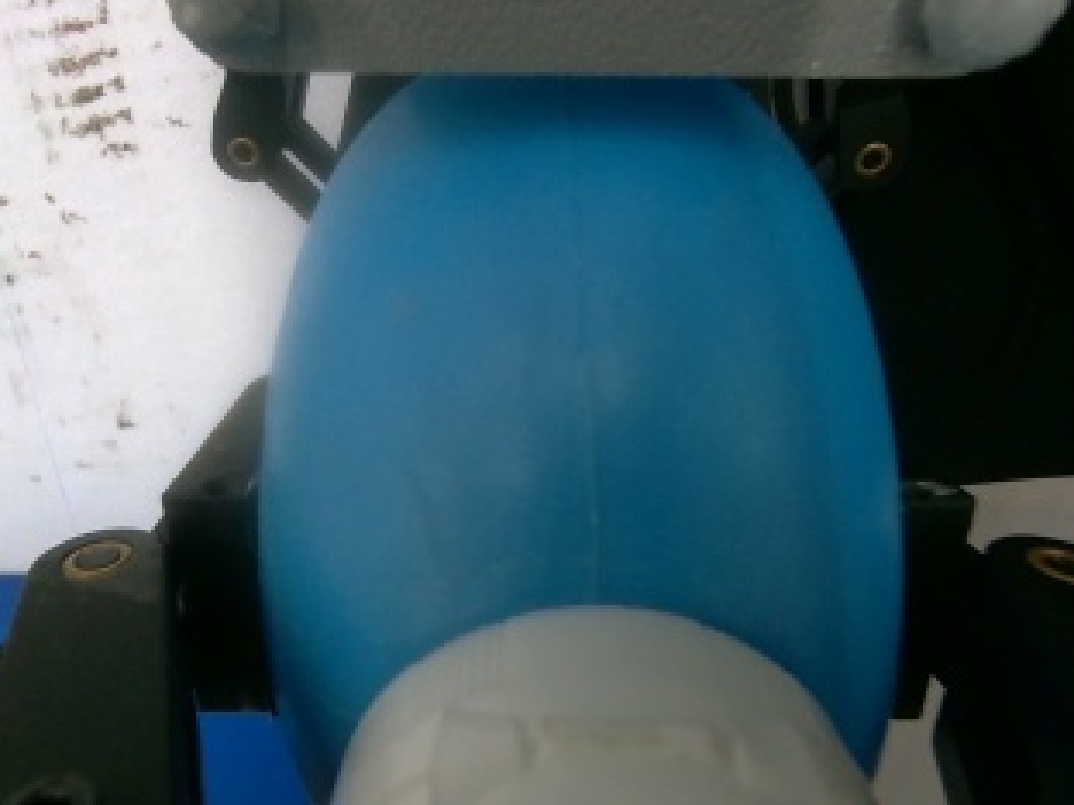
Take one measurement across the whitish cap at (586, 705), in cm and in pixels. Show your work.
True size ≈ 3.4 cm
Opposite edges: (373, 705), (814, 705)
Apparent size = 814 - 373 = 441 px
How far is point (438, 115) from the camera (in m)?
0.073
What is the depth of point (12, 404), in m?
0.335
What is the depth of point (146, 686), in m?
0.058
